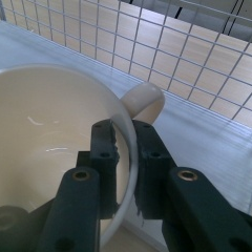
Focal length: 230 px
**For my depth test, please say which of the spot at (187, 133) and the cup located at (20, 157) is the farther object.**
spot at (187, 133)

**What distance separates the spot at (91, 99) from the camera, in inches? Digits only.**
5.2

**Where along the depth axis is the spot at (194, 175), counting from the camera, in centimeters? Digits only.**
7.2

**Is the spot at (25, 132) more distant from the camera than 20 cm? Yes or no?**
no

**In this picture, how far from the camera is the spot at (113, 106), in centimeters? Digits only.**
11.1

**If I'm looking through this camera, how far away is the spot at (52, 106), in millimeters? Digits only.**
157

